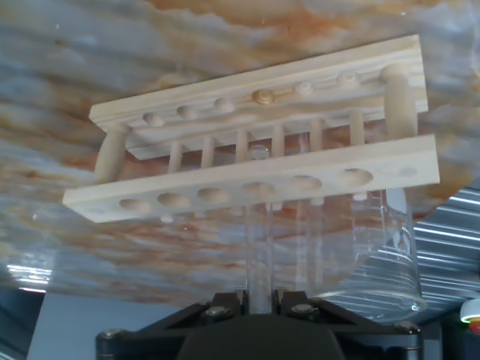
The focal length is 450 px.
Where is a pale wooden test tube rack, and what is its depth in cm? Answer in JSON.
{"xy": [353, 86], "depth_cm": 29.0}
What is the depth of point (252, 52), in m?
0.287
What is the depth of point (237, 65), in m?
0.298
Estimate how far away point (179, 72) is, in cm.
30.7
